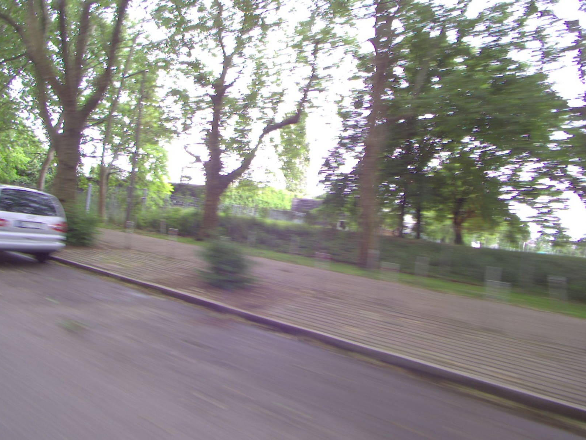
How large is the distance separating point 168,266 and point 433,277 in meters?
9.48

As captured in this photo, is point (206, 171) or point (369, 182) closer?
point (369, 182)

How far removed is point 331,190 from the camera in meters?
20.0

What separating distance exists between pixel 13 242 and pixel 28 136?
41.5 m

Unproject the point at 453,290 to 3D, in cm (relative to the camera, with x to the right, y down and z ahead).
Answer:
(501, 213, 1156)

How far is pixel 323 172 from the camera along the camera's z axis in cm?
2368

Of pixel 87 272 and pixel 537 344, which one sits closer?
pixel 537 344

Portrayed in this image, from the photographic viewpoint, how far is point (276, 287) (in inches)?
343

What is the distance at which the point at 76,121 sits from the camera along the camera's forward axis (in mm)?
11266

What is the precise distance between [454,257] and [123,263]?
44.9 ft

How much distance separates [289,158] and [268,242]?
7451 mm

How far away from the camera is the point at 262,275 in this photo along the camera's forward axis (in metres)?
10.2

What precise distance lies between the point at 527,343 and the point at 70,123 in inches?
522

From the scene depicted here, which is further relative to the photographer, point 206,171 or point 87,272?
point 206,171

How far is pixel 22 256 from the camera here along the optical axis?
926 centimetres

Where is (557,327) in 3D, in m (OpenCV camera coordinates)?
(5.78, 2.27, 8.17)

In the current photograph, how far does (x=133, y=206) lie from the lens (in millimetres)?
21792

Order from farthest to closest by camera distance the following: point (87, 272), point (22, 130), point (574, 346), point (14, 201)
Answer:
1. point (22, 130)
2. point (87, 272)
3. point (14, 201)
4. point (574, 346)

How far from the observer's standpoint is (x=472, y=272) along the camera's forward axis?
45.9ft

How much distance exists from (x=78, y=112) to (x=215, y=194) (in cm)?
710

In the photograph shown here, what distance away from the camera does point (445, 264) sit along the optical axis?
13.6 metres

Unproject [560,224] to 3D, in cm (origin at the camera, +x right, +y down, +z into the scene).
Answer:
(1612, 27, 2280)

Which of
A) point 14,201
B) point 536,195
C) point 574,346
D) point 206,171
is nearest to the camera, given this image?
point 574,346
